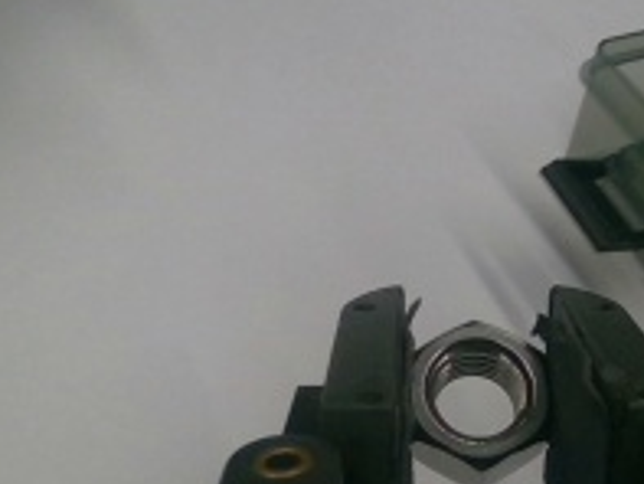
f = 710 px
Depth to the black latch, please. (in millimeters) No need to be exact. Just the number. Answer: 161
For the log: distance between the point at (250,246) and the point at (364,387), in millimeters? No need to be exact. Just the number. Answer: 122
